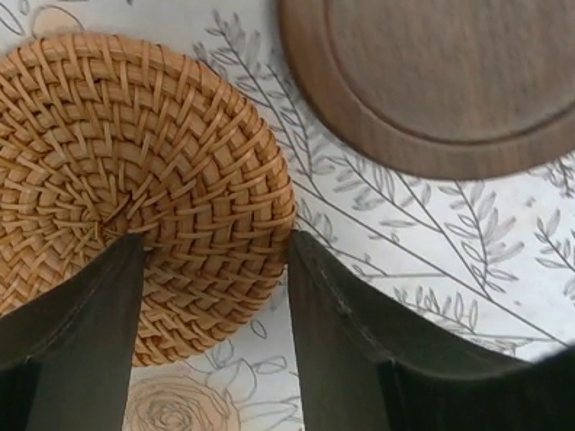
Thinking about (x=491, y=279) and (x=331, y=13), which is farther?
(x=491, y=279)

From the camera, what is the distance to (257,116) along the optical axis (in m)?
0.137

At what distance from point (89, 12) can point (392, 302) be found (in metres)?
0.093

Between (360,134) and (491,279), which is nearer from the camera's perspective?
(360,134)

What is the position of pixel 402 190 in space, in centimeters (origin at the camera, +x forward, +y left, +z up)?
(15.2, -2.9, 0.7)

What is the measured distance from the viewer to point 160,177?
141 mm

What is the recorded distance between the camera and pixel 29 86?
0.131 m

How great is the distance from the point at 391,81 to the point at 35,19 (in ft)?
0.278

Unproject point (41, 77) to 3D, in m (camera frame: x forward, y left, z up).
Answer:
(0.130, 0.059, 0.033)

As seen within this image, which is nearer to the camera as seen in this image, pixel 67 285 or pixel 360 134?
pixel 67 285

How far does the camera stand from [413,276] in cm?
16.5

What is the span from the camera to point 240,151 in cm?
13.9

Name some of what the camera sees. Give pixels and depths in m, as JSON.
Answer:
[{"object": "small woven coaster", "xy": [90, 150], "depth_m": 0.137}]

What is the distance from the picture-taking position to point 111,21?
12.7cm

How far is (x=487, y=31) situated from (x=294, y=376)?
11.3 centimetres

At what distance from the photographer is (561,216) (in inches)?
6.18

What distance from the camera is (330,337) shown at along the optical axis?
0.093 meters
